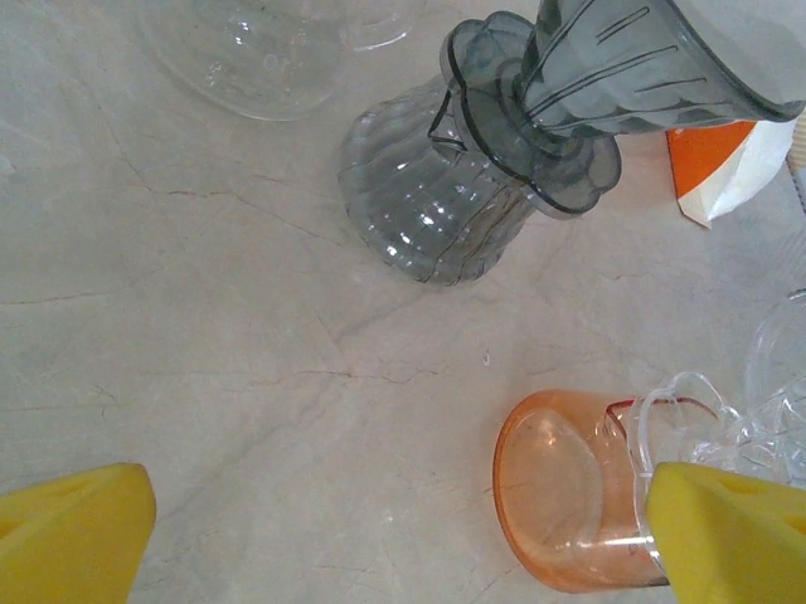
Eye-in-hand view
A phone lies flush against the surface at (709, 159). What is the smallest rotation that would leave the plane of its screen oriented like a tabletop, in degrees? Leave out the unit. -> 85
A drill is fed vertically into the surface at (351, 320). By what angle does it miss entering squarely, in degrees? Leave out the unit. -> 0
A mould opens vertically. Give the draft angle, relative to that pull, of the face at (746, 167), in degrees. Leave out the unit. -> 32
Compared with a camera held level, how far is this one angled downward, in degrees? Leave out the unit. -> 53
